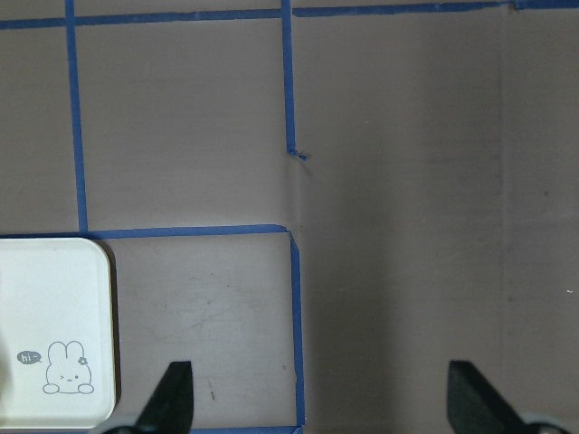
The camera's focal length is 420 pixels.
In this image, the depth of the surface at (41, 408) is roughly 49.4 centimeters.
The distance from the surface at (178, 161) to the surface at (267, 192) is 10.6 centimeters.
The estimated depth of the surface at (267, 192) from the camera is 47.6 centimeters.
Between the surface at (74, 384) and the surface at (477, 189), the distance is 51.9 centimeters.
